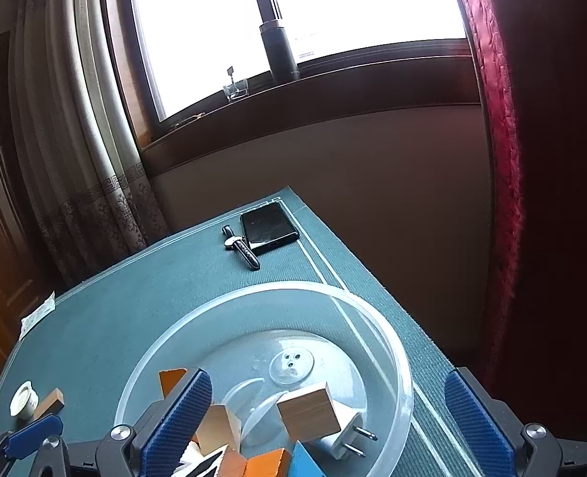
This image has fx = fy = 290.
Taking the white plug adapter near (348, 436) as the closer one, how much farther is the spot at pixel (110, 222)? (Unit: millimetres)
Answer:
roughly 780 millimetres
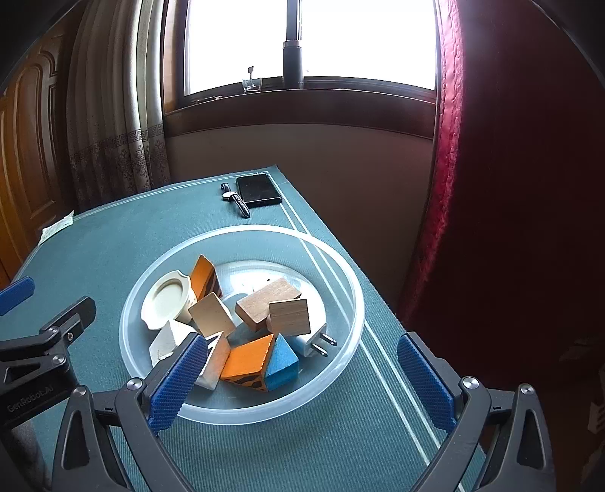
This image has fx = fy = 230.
Taking the orange block near (248, 359) as the closer one, how much farther is the red curtain near (492, 189)? (Unit: millimetres)
Answer:
roughly 155 millimetres
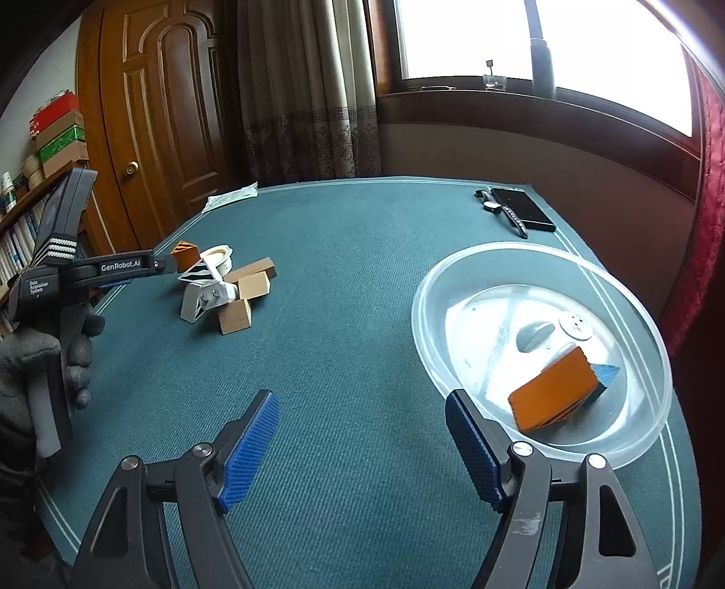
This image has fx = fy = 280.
Taking the orange block near (555, 394) as the closer one, how much farther is the black phone near (524, 208)? (Unit: millimetres)
Answer:
roughly 243 millimetres
